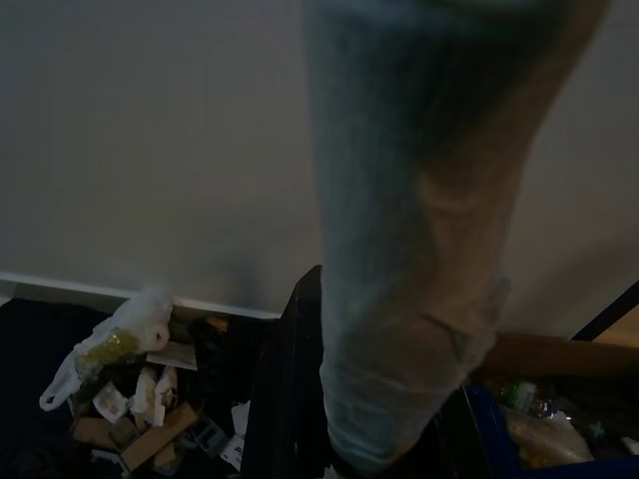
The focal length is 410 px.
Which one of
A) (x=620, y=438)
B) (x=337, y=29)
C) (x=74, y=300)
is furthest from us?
(x=74, y=300)

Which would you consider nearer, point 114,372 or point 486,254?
point 486,254

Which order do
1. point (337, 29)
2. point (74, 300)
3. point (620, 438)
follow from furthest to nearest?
1. point (74, 300)
2. point (620, 438)
3. point (337, 29)

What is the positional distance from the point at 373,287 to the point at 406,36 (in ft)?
0.10

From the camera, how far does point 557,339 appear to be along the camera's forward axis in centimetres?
72.7

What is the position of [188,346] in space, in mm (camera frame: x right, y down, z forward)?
(-260, 208, 784)

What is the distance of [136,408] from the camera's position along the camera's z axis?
0.68 metres

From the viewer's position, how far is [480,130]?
1.76 inches

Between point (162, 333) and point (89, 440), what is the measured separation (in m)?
0.20

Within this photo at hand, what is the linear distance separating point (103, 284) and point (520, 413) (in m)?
0.82

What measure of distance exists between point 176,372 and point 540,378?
69.1 centimetres

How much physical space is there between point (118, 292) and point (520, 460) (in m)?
0.80

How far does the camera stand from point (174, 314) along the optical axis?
0.81 m

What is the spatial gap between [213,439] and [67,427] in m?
0.26

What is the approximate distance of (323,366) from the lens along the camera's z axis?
0.07 metres

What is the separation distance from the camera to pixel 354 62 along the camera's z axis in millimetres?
46

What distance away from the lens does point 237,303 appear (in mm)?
787

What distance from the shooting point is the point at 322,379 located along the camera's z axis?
6.5 centimetres

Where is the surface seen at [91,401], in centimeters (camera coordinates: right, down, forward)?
(-40.7, 28.6, 70.9)

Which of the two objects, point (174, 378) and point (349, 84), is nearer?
point (349, 84)

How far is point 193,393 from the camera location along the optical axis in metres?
0.73

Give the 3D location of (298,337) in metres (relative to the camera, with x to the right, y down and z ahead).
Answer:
(-0.004, 0.017, 0.071)
